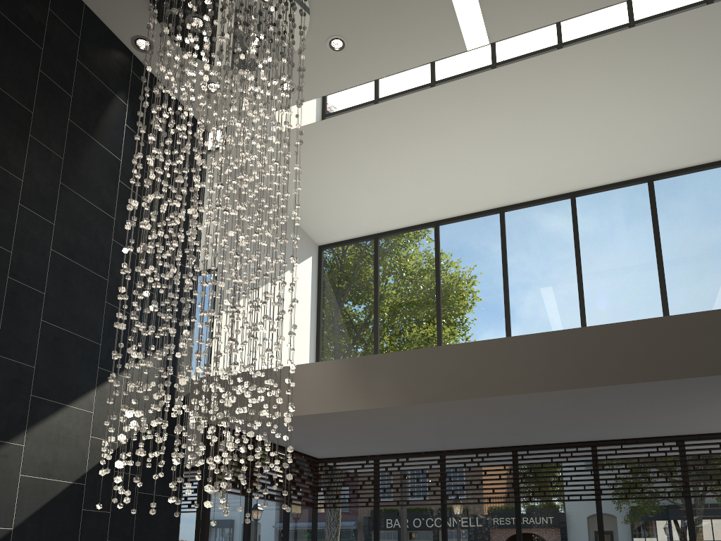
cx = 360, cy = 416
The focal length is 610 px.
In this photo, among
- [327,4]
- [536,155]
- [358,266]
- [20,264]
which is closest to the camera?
[20,264]

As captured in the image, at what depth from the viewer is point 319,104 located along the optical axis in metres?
6.09

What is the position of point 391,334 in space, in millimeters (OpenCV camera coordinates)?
(407, -1083, 8074)

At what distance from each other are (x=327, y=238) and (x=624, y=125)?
3.99 metres

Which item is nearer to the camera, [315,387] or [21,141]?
[21,141]

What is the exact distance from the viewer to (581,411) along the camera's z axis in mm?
5427

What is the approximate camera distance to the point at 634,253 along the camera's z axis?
23.2ft

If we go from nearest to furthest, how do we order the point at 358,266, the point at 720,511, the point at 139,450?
the point at 139,450 < the point at 720,511 < the point at 358,266

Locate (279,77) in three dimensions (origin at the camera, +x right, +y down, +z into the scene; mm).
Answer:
(-712, -2964, 5317)

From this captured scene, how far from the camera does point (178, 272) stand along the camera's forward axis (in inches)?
179

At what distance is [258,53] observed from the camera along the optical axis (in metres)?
5.47

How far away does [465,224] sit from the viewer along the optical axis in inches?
315

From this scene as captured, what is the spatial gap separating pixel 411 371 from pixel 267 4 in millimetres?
3042

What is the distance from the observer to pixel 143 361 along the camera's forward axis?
371 centimetres

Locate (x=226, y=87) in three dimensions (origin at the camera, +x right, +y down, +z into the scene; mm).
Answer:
(-973, -2384, 4405)

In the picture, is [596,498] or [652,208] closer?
[596,498]

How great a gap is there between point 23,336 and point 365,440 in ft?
11.9

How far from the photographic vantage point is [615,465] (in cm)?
661

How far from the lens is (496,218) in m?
7.84

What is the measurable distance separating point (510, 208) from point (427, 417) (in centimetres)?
363

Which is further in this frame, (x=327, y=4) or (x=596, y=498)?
(x=596, y=498)

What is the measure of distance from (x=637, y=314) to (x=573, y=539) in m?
2.64

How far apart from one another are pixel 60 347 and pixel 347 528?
429 centimetres
